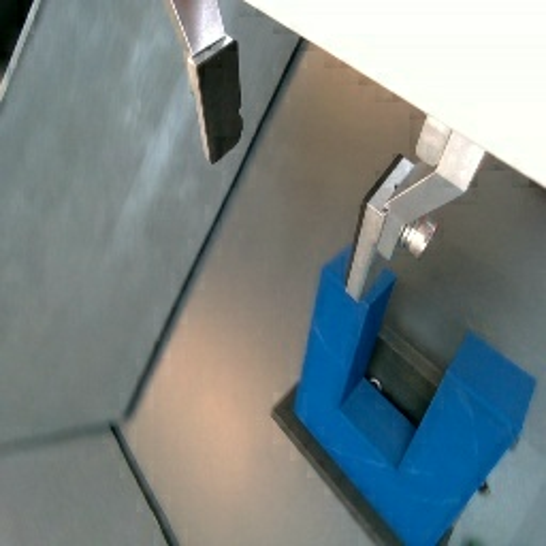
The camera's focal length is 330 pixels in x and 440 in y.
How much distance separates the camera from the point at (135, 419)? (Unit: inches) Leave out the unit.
13.9
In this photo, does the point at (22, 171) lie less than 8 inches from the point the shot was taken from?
nope
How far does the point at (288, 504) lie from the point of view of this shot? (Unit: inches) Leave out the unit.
10.3
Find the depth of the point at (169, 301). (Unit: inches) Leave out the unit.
13.5
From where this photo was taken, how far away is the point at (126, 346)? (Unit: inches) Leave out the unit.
13.5
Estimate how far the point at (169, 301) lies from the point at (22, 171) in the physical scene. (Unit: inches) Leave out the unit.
6.4
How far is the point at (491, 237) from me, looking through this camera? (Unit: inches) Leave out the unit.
8.9
